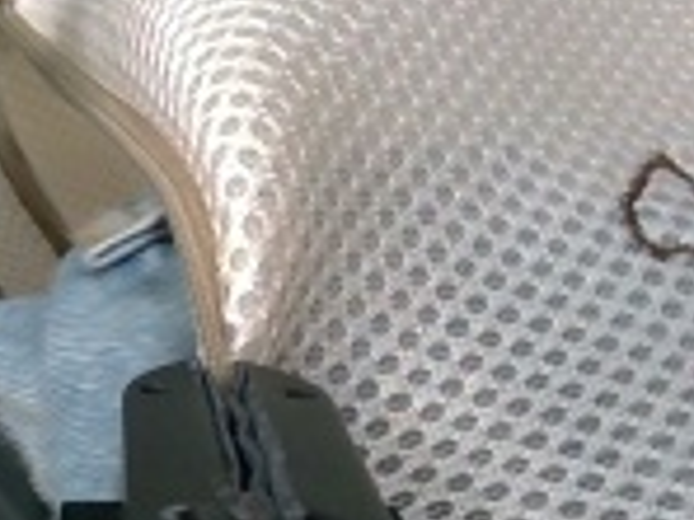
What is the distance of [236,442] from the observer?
10.0 centimetres

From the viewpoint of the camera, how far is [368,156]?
0.17 metres

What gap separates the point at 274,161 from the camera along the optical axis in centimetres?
16.1

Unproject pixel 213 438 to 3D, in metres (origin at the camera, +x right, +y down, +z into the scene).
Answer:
(-0.012, 0.016, 0.093)

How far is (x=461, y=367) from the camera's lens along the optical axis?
0.537 ft

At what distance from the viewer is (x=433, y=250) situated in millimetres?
173

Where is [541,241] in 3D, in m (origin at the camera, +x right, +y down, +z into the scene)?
(0.031, -0.003, 0.185)

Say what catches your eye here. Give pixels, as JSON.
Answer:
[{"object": "mesh", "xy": [574, 231]}]

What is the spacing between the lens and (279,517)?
82 mm

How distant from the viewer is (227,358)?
138 mm

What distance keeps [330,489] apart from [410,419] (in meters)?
0.07

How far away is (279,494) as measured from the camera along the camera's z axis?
86mm
